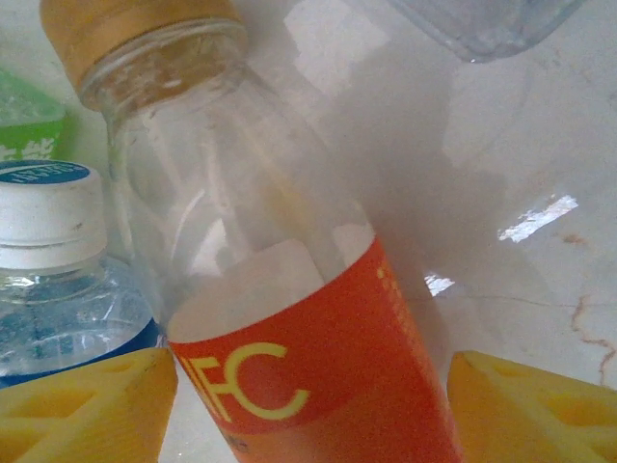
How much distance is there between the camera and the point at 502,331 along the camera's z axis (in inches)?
4.76

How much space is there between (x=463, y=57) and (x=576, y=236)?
0.196ft

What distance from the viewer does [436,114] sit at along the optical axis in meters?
0.10

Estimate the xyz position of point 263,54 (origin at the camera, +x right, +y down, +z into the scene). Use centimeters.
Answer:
(-1.2, -5.0, 10.7)

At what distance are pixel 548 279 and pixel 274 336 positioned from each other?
0.296 ft

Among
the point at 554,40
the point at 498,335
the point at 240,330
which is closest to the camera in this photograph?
the point at 240,330

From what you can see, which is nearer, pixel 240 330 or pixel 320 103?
pixel 240 330

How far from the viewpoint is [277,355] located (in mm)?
68

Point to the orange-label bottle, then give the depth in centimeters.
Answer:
[318,387], 6.9 centimeters

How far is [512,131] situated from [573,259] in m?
0.04

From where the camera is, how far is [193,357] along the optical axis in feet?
0.24

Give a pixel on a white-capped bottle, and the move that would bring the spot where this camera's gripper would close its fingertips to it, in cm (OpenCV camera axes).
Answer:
(58, 251), offset (-6.4, -2.9, 0.1)

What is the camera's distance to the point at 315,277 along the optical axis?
0.228 feet

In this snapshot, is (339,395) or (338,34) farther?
(338,34)

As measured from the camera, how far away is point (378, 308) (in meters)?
0.07

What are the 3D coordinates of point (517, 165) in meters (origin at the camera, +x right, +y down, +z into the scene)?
(0.058, -0.018, 0.103)

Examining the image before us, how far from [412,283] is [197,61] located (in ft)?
0.29

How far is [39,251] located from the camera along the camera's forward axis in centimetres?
9.2

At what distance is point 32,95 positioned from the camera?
110 mm
